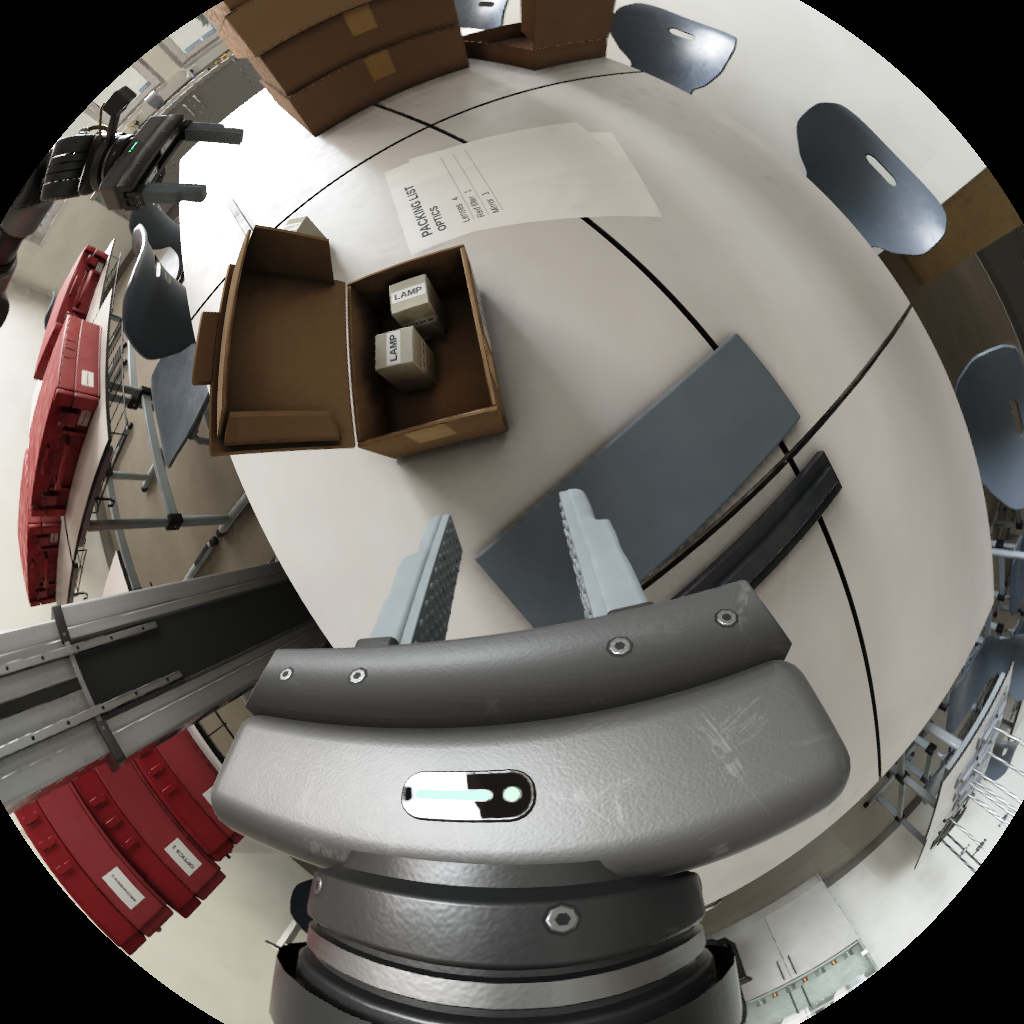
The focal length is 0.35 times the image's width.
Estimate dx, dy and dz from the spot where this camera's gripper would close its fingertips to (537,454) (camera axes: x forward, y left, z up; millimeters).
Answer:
(151, -24, 54)

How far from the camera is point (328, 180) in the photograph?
0.325 metres

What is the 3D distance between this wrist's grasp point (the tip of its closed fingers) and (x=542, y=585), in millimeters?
154

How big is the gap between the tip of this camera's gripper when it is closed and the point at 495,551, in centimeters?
14.7

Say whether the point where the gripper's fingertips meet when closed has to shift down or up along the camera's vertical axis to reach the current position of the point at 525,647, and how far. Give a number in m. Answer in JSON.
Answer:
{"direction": "down", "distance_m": 0.020}

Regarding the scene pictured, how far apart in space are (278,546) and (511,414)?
0.287 m

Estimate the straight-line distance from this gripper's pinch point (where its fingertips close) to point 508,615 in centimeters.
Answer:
17.9

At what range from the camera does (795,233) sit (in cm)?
26.5

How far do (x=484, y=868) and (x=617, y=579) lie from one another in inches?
2.95

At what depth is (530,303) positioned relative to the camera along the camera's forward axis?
30.2 cm

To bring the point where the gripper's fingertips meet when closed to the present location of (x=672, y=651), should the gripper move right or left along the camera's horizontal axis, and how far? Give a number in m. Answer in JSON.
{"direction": "right", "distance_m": 0.028}

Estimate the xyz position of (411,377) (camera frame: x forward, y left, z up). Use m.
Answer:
(0.278, 0.085, 0.114)

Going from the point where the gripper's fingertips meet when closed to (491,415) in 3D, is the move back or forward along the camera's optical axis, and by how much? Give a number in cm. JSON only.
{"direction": "forward", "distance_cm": 9.3}

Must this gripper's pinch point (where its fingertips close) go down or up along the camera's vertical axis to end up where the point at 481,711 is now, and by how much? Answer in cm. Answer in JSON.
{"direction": "down", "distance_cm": 2.7}

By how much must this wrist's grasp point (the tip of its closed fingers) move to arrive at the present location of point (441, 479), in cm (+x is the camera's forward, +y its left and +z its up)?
(15.9, 6.2, 3.4)

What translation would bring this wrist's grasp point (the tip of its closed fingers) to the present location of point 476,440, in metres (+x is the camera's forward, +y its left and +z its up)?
(0.156, 0.030, 0.068)

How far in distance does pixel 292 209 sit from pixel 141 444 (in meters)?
1.959

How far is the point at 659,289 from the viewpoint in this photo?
0.289 metres

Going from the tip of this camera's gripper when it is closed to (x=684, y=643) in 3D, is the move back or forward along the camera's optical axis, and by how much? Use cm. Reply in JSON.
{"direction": "back", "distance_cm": 10.0}

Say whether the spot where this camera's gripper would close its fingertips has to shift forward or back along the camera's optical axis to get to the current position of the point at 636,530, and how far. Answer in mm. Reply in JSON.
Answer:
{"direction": "forward", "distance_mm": 133}
